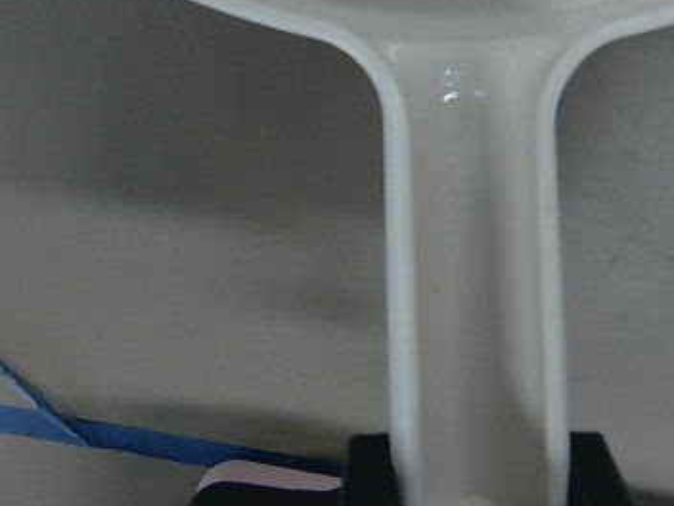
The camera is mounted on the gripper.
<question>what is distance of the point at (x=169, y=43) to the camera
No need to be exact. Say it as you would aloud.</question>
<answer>Two hundred sixty-one millimetres</answer>
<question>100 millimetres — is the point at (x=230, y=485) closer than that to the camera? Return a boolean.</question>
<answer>False</answer>
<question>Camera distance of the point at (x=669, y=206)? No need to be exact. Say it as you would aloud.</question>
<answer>Two hundred seventy-one millimetres</answer>
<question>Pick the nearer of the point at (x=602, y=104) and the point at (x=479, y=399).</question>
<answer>The point at (x=479, y=399)</answer>
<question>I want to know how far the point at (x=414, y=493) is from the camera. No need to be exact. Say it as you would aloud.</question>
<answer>One hundred forty-five millimetres</answer>
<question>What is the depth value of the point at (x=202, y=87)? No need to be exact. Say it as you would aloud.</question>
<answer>Two hundred sixty-five millimetres</answer>
